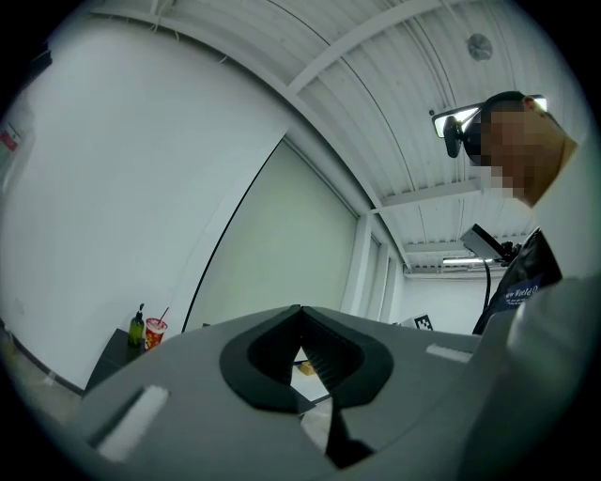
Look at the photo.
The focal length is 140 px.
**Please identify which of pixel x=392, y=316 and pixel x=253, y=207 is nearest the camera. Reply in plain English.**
Pixel x=253, y=207 is the nearer one.

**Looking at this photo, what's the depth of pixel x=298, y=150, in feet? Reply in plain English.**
Roughly 4.4 feet.

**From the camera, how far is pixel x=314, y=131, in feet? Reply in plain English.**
Close to 4.3 feet.

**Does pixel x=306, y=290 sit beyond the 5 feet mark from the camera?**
No

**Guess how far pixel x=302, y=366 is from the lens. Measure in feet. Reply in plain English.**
Roughly 3.8 feet.

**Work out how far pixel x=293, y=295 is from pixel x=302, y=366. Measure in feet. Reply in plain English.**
Roughly 2.7 feet in a straight line.

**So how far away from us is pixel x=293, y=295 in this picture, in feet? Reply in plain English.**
Estimated at 3.9 feet.

